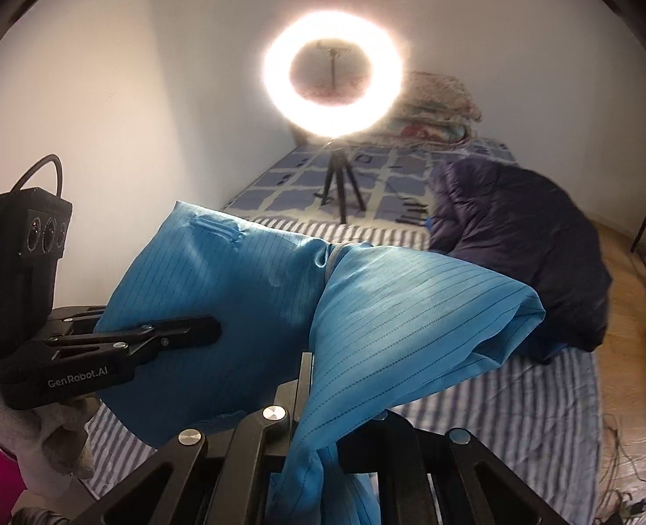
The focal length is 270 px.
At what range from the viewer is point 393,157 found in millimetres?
970

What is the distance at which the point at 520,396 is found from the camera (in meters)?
0.27

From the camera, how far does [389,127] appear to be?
1004 millimetres

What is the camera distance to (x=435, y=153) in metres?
0.99

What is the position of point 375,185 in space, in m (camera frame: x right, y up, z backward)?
(0.157, 0.234, -0.793)

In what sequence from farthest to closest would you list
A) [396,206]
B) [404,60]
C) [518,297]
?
[404,60], [396,206], [518,297]

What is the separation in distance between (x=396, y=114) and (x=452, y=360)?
112.0 centimetres

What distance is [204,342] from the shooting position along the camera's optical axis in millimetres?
129

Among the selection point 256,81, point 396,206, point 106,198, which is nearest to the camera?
point 106,198

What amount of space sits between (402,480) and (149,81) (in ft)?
2.61

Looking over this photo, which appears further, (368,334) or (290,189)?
(290,189)

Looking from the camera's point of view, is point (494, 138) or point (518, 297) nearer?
point (518, 297)

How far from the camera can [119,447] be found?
0.857 ft

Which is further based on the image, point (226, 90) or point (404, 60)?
point (404, 60)

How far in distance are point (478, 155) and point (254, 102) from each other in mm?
929

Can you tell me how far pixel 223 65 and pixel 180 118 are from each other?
259mm

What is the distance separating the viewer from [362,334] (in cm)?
7.8

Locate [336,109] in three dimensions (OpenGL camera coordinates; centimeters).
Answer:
(3.0, 32.7, -51.9)

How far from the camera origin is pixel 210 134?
0.71 metres

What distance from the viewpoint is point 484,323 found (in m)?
0.07

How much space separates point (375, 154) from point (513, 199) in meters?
0.75

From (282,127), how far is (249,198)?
1.457 feet

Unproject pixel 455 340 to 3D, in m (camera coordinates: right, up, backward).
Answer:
(0.035, -0.020, -0.063)
